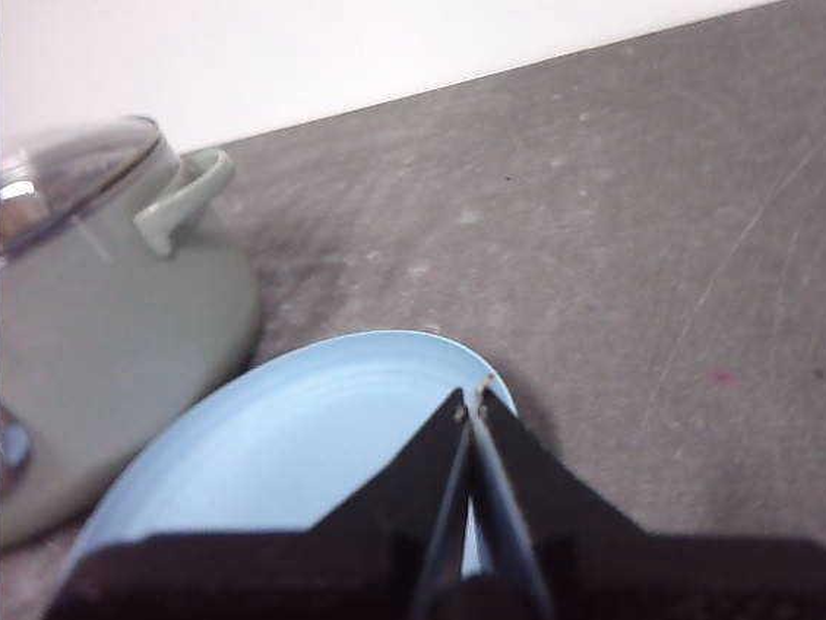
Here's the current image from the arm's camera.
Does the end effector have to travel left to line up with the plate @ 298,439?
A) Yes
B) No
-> A
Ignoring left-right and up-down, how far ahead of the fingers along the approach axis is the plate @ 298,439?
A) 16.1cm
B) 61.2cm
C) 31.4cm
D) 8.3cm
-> A
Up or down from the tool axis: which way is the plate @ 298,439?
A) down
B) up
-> A
